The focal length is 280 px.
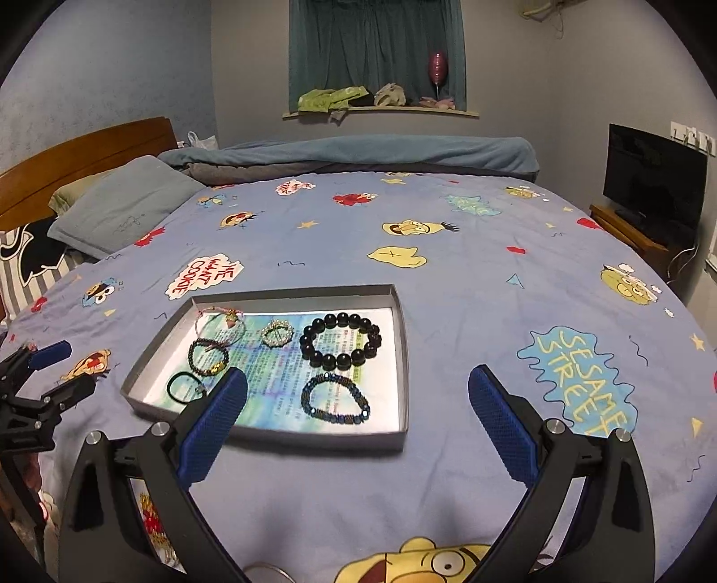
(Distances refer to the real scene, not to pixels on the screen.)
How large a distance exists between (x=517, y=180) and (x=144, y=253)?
4.391 feet

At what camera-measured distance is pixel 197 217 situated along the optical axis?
76.8 cm

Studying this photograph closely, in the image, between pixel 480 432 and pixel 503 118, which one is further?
pixel 503 118

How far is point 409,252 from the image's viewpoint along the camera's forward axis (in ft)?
1.542

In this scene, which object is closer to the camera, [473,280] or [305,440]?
[305,440]

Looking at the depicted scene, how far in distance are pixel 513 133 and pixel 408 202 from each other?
196.8cm

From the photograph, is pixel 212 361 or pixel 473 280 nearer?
pixel 212 361

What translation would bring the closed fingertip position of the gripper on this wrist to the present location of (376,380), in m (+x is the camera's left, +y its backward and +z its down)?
(-0.019, -0.122, 0.045)

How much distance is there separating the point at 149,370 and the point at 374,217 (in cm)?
55.0

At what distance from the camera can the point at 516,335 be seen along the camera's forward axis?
0.276 m

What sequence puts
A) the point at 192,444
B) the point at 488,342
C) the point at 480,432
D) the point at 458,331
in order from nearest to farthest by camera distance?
the point at 192,444 → the point at 480,432 → the point at 488,342 → the point at 458,331

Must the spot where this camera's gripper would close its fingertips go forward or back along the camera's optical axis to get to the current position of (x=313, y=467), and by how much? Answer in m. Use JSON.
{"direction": "forward", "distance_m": 0.054}

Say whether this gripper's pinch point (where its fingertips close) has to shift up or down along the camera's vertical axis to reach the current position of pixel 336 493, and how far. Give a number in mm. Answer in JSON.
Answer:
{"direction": "down", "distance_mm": 109}

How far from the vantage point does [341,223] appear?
614mm

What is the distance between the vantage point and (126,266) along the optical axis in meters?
0.526

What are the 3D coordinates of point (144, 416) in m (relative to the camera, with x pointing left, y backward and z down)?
(0.231, -0.214, 0.134)

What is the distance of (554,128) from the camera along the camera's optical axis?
5.024ft

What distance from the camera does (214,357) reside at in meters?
0.294

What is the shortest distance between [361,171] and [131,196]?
968 millimetres

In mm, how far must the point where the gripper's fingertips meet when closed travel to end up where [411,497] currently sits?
116

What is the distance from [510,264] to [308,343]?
13.73 inches

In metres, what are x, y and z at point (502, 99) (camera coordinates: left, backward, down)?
(-1.224, -1.614, -1.616)

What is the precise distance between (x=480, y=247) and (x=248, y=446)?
47.4 cm

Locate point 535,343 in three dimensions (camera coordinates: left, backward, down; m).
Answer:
(-0.204, -0.260, 0.056)

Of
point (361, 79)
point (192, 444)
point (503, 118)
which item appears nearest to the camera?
point (192, 444)

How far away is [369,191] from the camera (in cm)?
82.7

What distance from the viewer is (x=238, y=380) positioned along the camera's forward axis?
0.342ft
